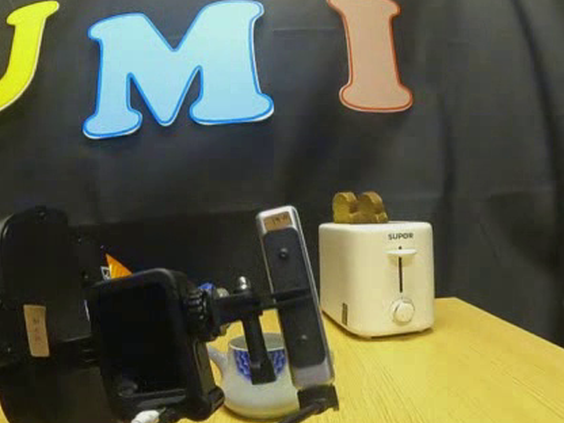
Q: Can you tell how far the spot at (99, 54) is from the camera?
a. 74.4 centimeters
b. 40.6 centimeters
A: a
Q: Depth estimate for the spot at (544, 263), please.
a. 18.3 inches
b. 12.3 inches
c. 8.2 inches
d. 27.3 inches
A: d
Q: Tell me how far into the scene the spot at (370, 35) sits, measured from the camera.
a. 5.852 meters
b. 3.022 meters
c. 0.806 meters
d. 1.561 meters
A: c
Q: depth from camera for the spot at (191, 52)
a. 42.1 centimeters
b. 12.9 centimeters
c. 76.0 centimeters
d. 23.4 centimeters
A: c
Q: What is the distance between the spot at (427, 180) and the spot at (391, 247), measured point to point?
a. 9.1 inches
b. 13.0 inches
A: b
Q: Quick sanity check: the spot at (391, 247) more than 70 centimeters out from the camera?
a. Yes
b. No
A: b
